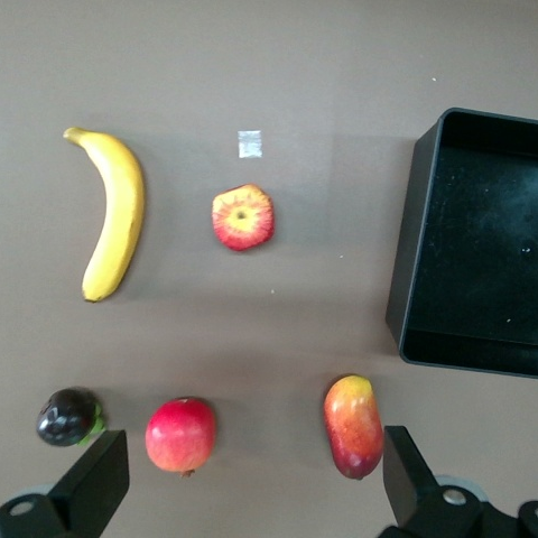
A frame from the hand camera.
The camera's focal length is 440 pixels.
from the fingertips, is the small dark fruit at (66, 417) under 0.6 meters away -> Yes.
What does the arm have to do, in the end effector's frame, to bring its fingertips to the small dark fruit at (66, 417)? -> Left 0.231 meters / down 0.122 meters / forward 0.300 meters.
